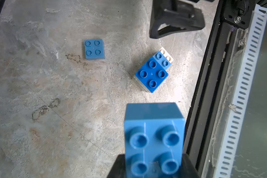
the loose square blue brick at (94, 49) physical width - 3.5 centimeters
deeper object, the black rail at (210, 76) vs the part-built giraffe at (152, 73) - the black rail
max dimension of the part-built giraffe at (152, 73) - 8.9 centimeters
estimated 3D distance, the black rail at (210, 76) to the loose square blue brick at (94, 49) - 24.7 centimeters
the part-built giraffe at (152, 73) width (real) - 4.8 centimeters
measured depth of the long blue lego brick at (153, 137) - 6.7 centimeters
